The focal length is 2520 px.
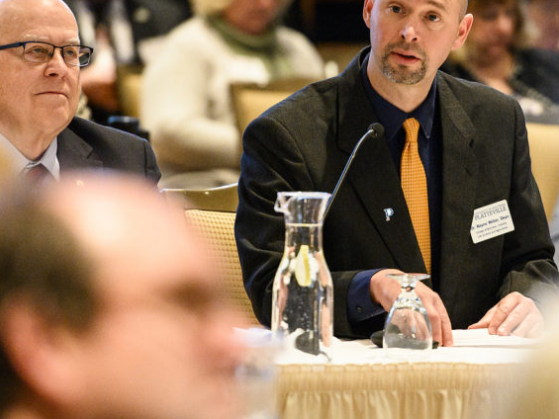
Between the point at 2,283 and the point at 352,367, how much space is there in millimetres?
2649

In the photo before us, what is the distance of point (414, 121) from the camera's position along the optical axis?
226 inches

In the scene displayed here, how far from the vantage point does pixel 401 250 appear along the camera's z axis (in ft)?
18.1

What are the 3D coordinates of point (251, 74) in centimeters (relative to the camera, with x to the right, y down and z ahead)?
(-11, -52, 977)

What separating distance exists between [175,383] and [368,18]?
14.1 feet

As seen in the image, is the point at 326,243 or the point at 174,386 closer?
the point at 174,386

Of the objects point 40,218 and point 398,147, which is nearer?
point 40,218

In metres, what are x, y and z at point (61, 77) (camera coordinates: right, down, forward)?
(-0.50, -0.30, 5.77)

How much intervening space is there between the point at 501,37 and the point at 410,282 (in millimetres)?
4977

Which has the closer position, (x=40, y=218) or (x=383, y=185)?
(x=40, y=218)

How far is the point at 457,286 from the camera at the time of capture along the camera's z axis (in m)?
5.62

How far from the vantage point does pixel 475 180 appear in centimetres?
574

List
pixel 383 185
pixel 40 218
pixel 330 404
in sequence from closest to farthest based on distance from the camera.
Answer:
pixel 40 218 → pixel 330 404 → pixel 383 185

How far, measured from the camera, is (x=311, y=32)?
14.3m

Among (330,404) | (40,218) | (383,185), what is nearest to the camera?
(40,218)

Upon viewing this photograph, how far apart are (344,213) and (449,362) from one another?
1.07m

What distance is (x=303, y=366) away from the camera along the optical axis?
436cm

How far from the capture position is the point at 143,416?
184 cm

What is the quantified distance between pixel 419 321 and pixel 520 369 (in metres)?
2.82

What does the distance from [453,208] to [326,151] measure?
0.31 meters

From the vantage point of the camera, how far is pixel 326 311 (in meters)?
4.49

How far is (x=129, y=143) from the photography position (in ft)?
19.8

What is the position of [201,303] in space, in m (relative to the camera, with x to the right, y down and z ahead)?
(-0.06, 0.07, 1.92)
